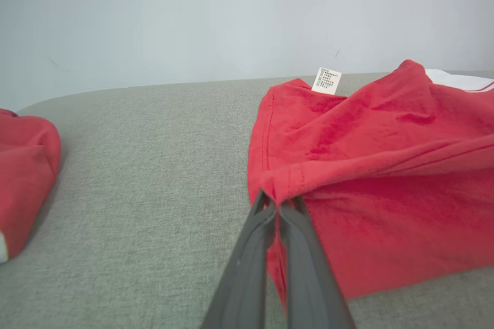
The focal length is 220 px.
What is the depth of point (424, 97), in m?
0.229
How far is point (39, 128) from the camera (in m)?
0.198
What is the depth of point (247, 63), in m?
0.485
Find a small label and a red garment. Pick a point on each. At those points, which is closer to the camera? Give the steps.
Small label: pixel (328, 76), depth: about 24.7 cm
Red garment: pixel (401, 137), depth: about 21.2 cm
Depths: 21.2 < 24.7
Closer to the camera: red garment
